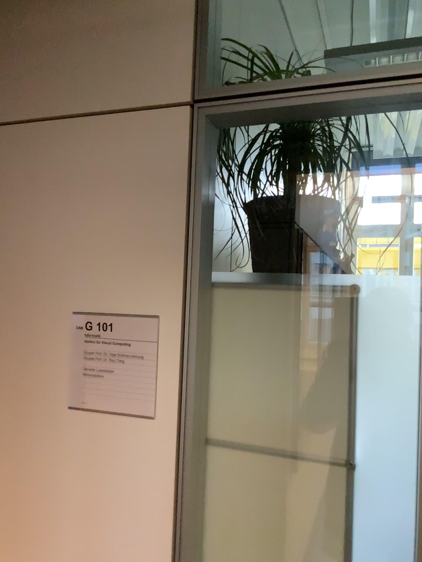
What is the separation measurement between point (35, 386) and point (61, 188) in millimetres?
463

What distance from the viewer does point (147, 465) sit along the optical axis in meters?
0.97

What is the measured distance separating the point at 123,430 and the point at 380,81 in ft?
2.84

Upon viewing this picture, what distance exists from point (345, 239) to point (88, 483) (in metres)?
0.81

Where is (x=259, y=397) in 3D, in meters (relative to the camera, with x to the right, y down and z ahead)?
(0.11, 0.27, 1.01)

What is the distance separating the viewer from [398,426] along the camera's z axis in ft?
2.98

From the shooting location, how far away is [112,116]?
1.05 meters

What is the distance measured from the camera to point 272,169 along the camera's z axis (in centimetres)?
119

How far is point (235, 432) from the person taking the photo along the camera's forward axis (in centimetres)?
102

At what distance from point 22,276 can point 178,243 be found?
41 centimetres

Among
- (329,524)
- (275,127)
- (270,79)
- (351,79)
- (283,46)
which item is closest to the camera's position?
(351,79)

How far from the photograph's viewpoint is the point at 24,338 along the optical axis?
1.10 meters

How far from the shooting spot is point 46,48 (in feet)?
3.69

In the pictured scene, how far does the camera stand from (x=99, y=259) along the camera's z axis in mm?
1040

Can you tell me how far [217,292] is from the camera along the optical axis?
1.06 meters

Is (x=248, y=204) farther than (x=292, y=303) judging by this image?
Yes

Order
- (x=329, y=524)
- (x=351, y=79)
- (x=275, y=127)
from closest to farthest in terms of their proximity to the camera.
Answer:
(x=351, y=79) → (x=329, y=524) → (x=275, y=127)

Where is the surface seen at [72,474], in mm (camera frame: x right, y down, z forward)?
(-304, 440, 1031)

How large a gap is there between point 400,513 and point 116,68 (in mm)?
1096

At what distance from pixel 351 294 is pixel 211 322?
31cm

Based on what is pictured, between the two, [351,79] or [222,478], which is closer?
[351,79]

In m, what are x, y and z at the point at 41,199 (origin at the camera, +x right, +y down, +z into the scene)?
(-0.40, -0.18, 1.11)
